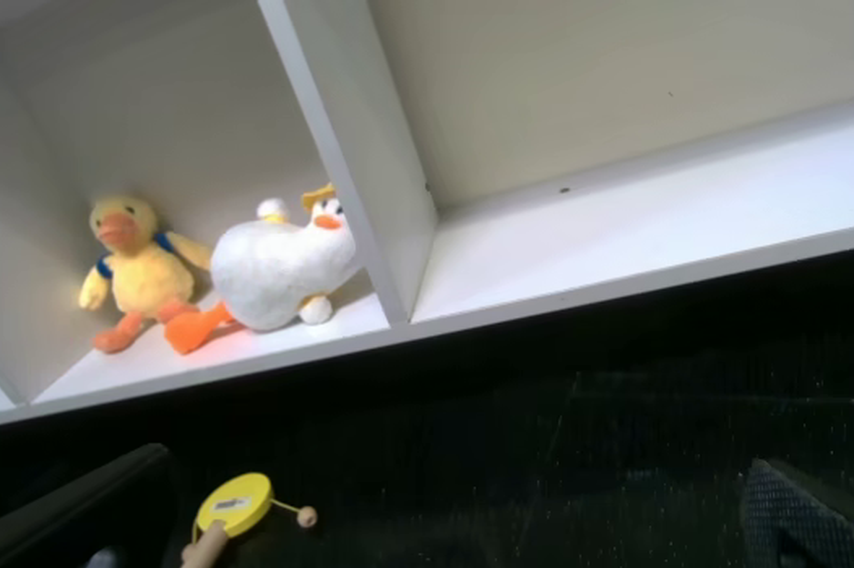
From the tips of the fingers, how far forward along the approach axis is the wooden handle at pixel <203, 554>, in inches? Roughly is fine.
The wooden handle at pixel <203, 554> is 5 inches ahead.
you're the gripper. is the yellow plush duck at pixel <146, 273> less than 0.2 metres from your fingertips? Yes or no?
no
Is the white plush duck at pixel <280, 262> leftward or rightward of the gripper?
For the white plush duck at pixel <280, 262>, it's left.
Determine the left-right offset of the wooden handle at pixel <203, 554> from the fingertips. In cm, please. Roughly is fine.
14 centimetres left, more or less.
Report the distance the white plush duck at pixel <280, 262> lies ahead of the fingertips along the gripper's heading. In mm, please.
Still 237 millimetres.
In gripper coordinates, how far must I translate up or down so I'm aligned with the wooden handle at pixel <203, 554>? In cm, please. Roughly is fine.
The up/down move of the end effector in its own frame that lines it up with the wooden handle at pixel <203, 554> is 21 centimetres down.
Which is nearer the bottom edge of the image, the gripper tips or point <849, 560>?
Point <849, 560> is nearer the bottom of the image than the gripper tips.
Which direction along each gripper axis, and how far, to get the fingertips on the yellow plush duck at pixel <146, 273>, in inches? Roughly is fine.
Measured from the fingertips in gripper coordinates, the yellow plush duck at pixel <146, 273> lies 10 inches left, 5 inches down and 13 inches forward.
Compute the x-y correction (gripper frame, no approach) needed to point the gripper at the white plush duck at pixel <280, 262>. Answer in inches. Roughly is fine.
To line the gripper up with the white plush duck at pixel <280, 262> in its own frame, it should move 4 inches left and 3 inches down.
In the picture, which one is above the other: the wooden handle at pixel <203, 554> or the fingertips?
The fingertips appear above the wooden handle at pixel <203, 554> in the picture.
